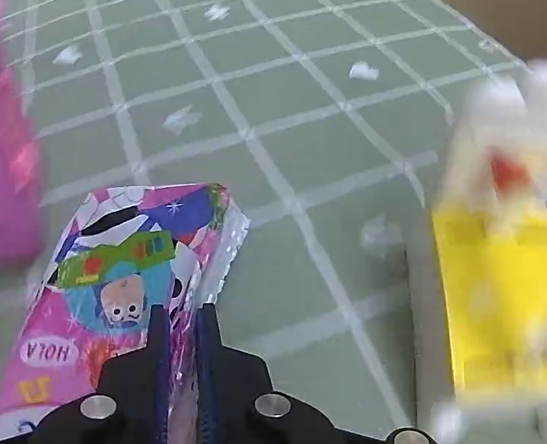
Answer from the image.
How far is the spot at pixel <188, 114> from where the picture was taken?
20.2 centimeters
What's the z-distance of the spot at pixel <184, 265> from the camera?
12.9 centimeters
Tell me the distance from the camera to the spot at pixel <126, 276>.
12.7 centimeters
What depth would a depth sensor at the camera report for the spot at pixel <78, 31>?
26.5 centimeters
Which one is closer to the lens, the spot at pixel <329, 77> or the spot at pixel <20, 35>, in this image?
the spot at pixel <329, 77>
Depth of the spot at pixel <221, 408> from the viewer?
8.1 centimeters
Calculate the distance from the spot at pixel <78, 31> to the spot at pixel <20, 35>.
5.3 centimeters
